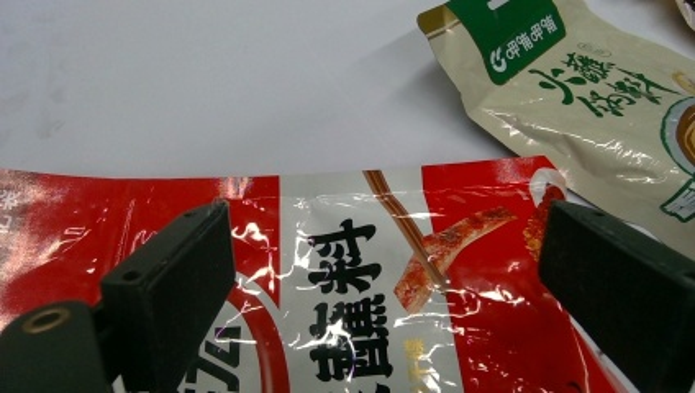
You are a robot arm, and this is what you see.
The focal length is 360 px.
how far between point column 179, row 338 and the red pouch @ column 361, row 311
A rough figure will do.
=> About 7 centimetres, straight-line.
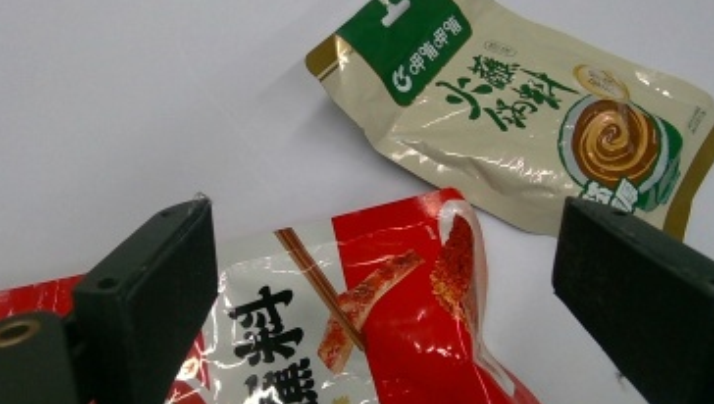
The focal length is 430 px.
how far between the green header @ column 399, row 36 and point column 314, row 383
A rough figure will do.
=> About 16 centimetres, straight-line.
